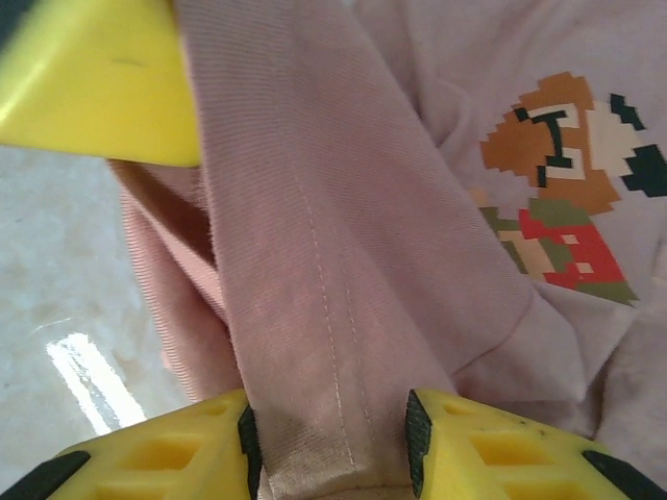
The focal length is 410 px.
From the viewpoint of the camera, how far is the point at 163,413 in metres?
0.223

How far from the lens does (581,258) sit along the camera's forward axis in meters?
0.230

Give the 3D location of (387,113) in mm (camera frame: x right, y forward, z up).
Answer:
(13, 102, 35)

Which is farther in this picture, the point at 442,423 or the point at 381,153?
the point at 381,153

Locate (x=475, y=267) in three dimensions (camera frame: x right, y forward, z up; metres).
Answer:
(0.049, 0.142, -0.004)

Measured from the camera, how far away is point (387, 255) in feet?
0.394

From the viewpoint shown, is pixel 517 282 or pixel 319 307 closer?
pixel 319 307

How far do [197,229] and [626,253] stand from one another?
24.3 cm

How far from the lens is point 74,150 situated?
0.065 metres

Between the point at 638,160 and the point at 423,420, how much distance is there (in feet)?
0.878

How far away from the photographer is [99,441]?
2.68 inches

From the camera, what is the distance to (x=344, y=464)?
0.091m

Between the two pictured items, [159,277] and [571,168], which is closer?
[159,277]

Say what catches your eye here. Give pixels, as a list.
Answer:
- stitched hem band (313, 260)

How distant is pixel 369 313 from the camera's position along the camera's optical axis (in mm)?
95

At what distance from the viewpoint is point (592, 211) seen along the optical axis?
243 millimetres

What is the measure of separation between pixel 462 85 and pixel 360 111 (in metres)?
0.203

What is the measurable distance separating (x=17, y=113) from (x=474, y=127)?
25.6cm
